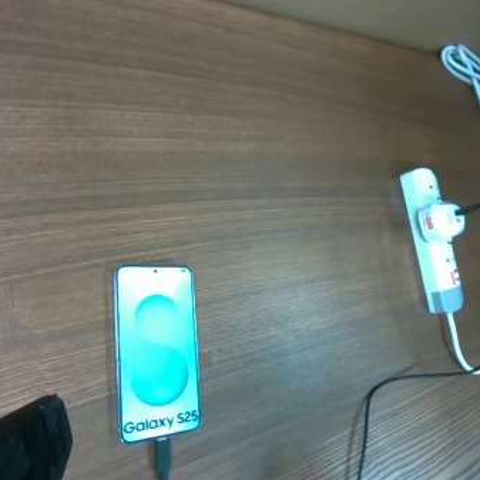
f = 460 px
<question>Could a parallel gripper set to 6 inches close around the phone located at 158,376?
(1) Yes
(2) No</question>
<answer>1</answer>
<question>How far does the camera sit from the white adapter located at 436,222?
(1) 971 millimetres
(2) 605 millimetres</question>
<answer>2</answer>
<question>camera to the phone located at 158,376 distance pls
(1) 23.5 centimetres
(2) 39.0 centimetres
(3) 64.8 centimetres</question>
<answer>2</answer>
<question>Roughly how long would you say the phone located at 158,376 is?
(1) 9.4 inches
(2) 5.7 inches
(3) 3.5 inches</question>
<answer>2</answer>
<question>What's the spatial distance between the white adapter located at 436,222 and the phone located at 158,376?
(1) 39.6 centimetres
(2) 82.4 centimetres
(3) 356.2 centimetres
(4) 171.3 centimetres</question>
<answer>1</answer>
